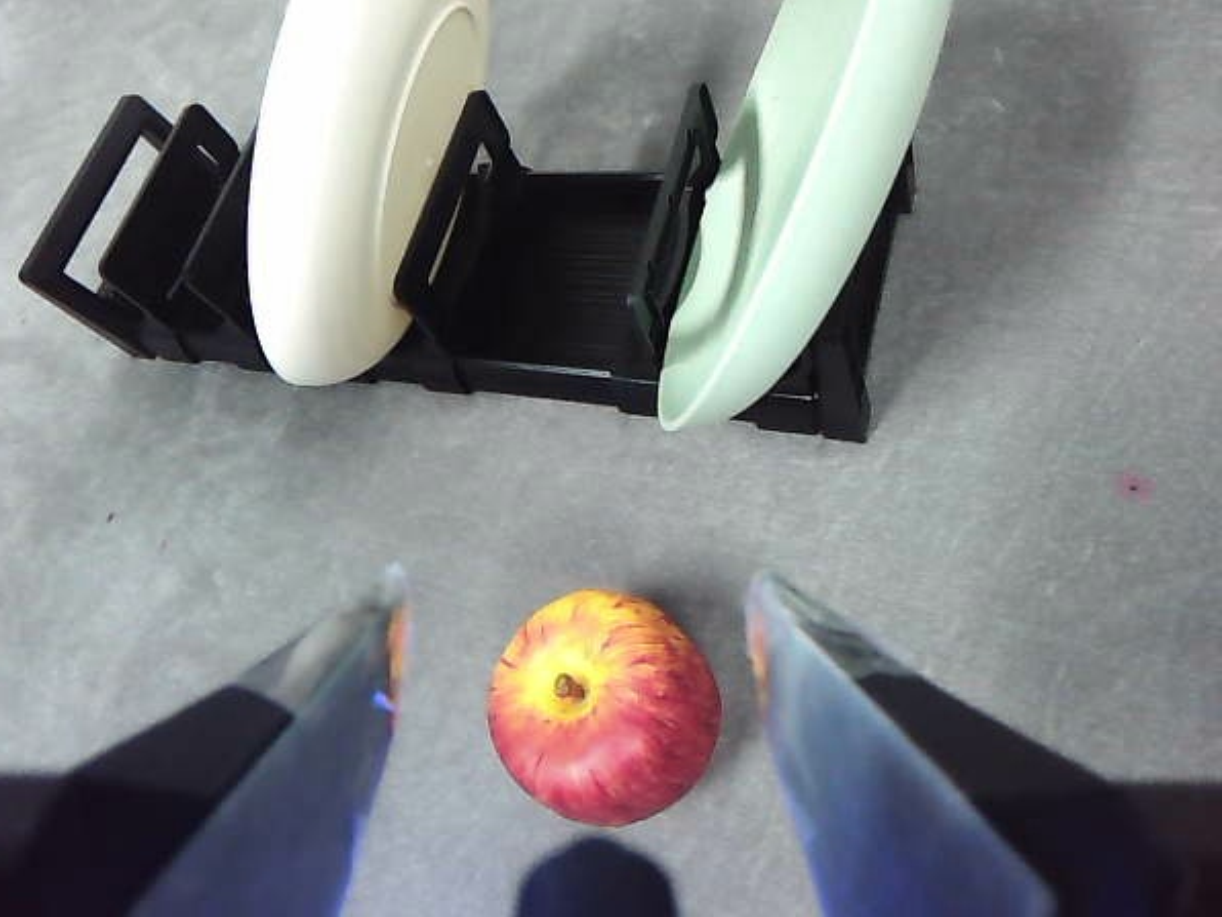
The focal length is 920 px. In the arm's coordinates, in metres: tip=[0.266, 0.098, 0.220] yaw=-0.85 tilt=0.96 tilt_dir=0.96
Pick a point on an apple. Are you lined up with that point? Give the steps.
Apple: pixel (605, 704)
Where the gripper would land if lowered straight down: (777, 821)
Gap right in the image ≈ -0.039 m
Gap up in the image ≈ 0.024 m
Image right, in the arm's axes = (cos(yaw), sin(yaw)) = (cos(-0.85), sin(-0.85)) = (0.660, -0.751)
Image up, in the arm's axes = (-sin(yaw), cos(yaw)) = (0.751, 0.660)
Move = gap right · image right + gap up · image up = -0.039 · (0.660, -0.751) + 0.024 · (0.751, 0.660) = (-0.008, 0.045) m
Goal = tip + move = (0.266, 0.098) + (-0.008, 0.045) = (0.258, 0.143) m
Distance to move = √((-0.008)² + 0.045²) = 0.046 m
Lined up (within 0.02 m)? 0.046 ≥ 0.02, so no
